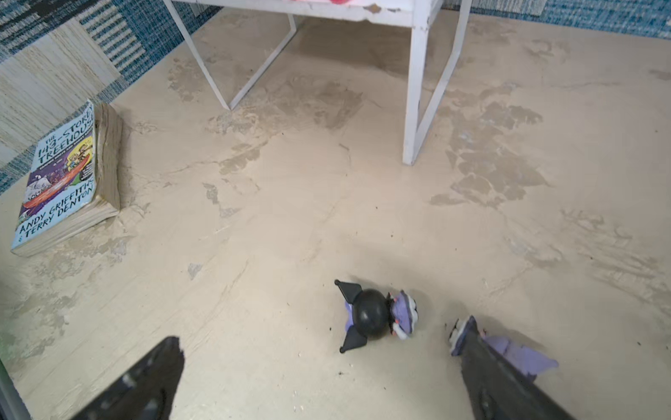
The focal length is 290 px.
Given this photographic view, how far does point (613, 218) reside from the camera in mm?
278

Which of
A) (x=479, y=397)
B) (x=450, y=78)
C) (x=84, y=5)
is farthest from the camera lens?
(x=84, y=5)

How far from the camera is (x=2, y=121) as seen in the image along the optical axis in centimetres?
43.9

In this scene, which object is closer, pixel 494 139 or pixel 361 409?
pixel 361 409

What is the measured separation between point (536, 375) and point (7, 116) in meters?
0.77

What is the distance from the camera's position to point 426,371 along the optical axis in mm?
242

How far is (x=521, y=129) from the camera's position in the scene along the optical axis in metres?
0.34

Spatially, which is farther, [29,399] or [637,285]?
[29,399]

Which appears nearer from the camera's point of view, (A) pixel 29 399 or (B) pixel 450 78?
(A) pixel 29 399

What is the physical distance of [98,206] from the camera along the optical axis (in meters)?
0.34

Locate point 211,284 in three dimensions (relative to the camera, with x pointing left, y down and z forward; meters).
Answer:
(0.131, 0.072, 0.301)

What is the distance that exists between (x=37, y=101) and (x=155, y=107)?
0.699 ft

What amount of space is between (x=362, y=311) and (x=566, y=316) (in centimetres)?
16.6

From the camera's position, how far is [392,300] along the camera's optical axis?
24.5cm

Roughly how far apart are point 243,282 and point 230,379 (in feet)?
0.26

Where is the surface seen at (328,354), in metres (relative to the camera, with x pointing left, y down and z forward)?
(0.007, 0.117, 0.257)

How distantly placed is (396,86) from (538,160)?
193mm

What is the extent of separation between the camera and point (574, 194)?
29.3cm

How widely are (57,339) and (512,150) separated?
1.729 ft

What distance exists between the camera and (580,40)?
39.3 centimetres

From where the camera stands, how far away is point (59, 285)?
0.33 m

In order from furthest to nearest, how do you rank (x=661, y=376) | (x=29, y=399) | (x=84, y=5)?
1. (x=84, y=5)
2. (x=29, y=399)
3. (x=661, y=376)

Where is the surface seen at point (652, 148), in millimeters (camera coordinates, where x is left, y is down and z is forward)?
(-324, -60, 305)
